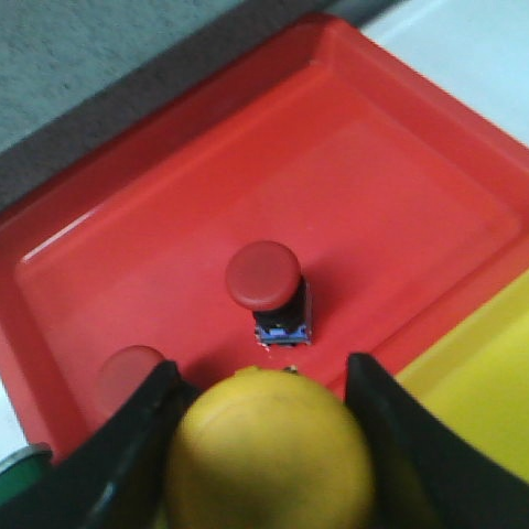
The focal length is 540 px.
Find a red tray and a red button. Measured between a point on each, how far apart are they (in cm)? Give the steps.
Red tray: pixel (317, 148), depth: about 39.1 cm
Red button: pixel (263, 274), depth: about 27.0 cm
Offset across the image: about 9.5 cm
Depth offset = 39.1 - 27.0 = 12.1 cm
Distance = sqrt(offset across the image^2 + depth offset^2) = sqrt(9.5^2 + 12.1^2) = 15.4 cm
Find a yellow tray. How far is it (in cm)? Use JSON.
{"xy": [520, 379], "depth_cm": 29.4}
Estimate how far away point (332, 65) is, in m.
0.419
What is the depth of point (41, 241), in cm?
39.9
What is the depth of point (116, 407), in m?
0.256
